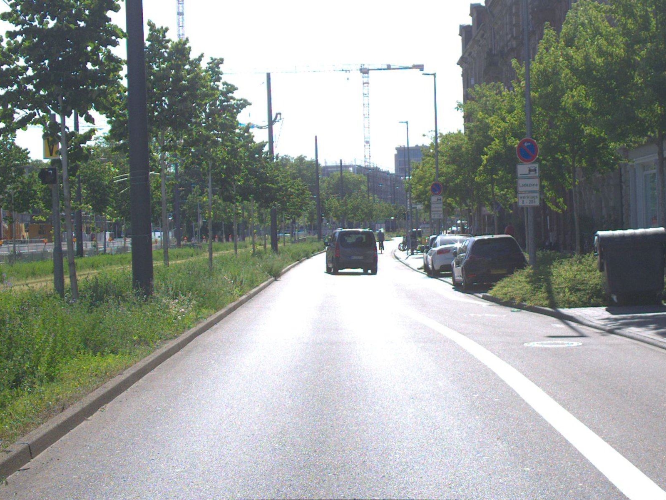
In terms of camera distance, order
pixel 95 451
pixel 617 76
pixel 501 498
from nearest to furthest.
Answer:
pixel 501 498 → pixel 95 451 → pixel 617 76

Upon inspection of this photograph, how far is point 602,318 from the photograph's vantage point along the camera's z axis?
80.0 feet

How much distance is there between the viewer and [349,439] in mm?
10632

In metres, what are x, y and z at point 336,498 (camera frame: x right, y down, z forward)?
(0.02, 1.45, 8.41)

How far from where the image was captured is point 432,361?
17.1 metres

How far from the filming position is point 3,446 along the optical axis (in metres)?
9.73

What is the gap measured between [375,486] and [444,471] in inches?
27.5

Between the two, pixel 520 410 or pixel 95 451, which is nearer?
pixel 95 451

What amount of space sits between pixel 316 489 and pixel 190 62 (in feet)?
68.4

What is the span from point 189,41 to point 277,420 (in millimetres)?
17919

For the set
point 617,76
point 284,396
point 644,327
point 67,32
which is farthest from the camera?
point 617,76

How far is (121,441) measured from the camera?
10.6 meters

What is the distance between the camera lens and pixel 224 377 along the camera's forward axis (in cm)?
1520

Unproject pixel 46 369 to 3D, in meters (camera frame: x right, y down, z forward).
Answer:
(-2.68, 1.11, 13.38)

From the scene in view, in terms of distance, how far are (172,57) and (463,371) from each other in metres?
14.7

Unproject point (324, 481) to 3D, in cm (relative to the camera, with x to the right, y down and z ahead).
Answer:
(-5, 144, 893)

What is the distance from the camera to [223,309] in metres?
26.6

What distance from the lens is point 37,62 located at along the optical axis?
19324 mm

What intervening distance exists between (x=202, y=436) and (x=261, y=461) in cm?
129

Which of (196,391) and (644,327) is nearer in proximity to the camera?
(196,391)

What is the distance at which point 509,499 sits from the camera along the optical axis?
8430 mm

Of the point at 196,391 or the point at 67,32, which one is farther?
the point at 67,32

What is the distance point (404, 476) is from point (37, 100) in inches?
447
